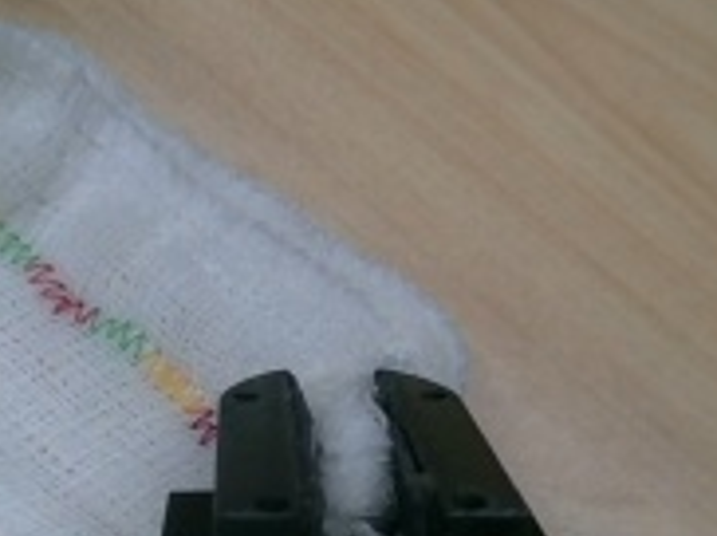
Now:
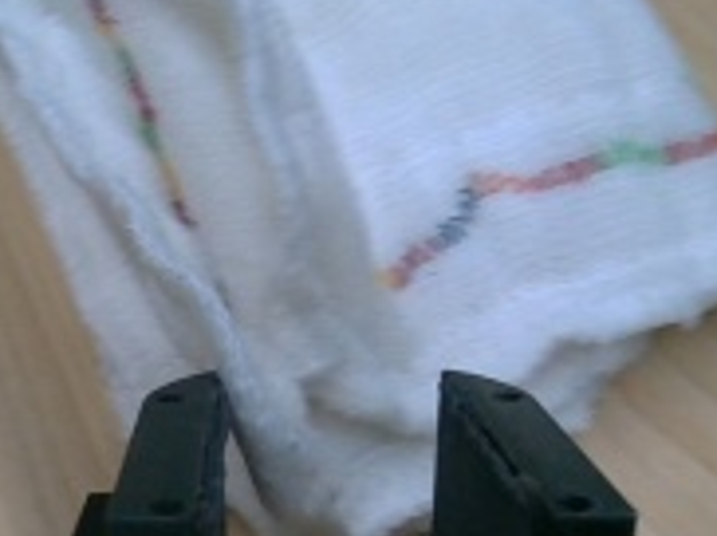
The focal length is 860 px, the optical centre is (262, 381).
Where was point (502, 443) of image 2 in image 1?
on the gripper
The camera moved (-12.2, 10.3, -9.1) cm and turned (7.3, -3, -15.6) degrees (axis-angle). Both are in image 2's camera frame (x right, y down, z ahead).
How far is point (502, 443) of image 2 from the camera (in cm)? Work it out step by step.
Match in image 1: it moves with the camera, so can't triangulate
Estimated depth ~ 8.4 cm
